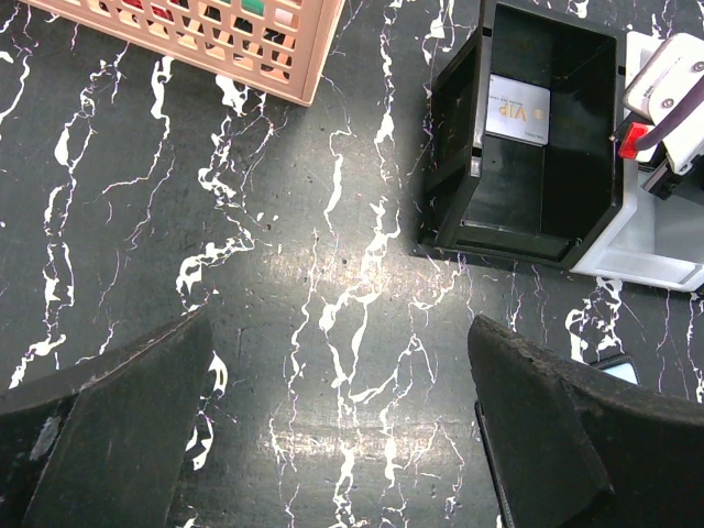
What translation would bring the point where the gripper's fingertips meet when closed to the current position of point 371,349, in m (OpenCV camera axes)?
(0.023, 0.044, 0.183)

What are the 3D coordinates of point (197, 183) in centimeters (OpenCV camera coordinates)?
(-10.9, -6.2, 32.0)

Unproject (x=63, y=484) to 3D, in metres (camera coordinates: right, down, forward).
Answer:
(-0.047, 0.036, 0.071)

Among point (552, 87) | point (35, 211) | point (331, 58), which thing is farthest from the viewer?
point (552, 87)

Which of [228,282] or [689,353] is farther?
[689,353]

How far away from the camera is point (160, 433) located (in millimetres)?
107

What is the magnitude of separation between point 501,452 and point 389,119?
0.976 ft

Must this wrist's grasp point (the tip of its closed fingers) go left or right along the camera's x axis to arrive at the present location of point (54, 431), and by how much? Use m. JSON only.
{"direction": "left", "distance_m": 0.045}

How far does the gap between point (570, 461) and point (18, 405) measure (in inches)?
3.78

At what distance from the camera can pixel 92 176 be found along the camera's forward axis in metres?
0.306

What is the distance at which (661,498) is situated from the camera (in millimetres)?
60

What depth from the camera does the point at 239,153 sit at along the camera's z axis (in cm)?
32.9

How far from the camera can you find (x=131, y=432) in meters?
0.093

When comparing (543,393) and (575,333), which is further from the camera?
(575,333)

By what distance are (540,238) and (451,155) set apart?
3.59 inches

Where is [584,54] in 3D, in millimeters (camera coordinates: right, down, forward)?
(191, -168, 337)

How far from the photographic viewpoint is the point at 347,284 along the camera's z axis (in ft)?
1.096

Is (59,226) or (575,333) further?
(575,333)

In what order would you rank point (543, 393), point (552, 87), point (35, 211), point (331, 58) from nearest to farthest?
point (543, 393), point (35, 211), point (331, 58), point (552, 87)

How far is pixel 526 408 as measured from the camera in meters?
0.100

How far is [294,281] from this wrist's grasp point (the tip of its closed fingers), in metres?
0.181

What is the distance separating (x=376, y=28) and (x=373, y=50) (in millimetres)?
21

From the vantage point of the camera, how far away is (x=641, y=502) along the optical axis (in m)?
0.064

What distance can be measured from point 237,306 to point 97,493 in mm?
237

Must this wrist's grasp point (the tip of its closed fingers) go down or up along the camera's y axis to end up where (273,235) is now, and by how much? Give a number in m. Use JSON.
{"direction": "up", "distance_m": 0.042}

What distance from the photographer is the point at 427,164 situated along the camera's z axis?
0.360 m

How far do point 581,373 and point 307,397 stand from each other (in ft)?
0.825
